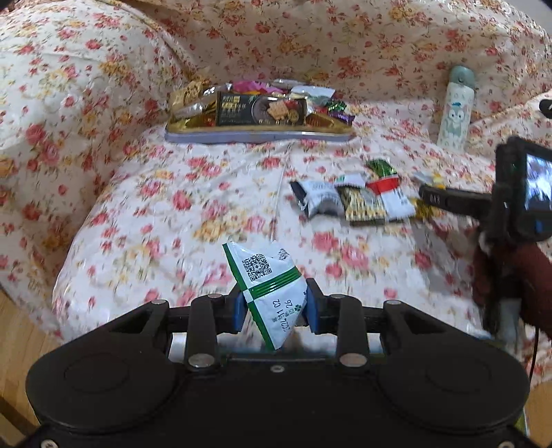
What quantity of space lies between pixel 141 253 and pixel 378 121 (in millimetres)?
512

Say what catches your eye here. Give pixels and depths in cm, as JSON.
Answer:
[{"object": "sofa cover", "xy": [166, 221], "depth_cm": 26.3}, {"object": "white-green packet", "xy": [267, 288], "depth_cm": 12.7}, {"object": "snack tray", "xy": [257, 137], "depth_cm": 36.8}]

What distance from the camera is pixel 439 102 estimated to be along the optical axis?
456 millimetres

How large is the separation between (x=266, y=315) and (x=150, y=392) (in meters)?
0.081

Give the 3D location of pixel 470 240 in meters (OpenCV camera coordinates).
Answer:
(0.252, 0.021, 0.267)

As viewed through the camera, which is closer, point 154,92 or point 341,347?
point 341,347

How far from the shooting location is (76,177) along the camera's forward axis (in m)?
0.259

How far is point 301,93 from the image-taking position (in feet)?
1.430

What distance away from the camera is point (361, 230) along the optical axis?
10.73 inches

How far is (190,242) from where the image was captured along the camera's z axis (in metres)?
0.247

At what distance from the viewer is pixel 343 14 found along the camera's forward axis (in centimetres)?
33.6

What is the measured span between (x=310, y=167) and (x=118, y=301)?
287 mm

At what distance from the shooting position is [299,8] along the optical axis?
334mm

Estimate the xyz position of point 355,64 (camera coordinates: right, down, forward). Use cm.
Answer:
(15.6, -32.7, 43.3)

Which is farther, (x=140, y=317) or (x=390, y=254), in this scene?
(x=390, y=254)

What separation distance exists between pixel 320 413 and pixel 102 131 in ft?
1.326

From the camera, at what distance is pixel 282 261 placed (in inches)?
5.37

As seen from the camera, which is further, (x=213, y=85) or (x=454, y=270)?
(x=213, y=85)
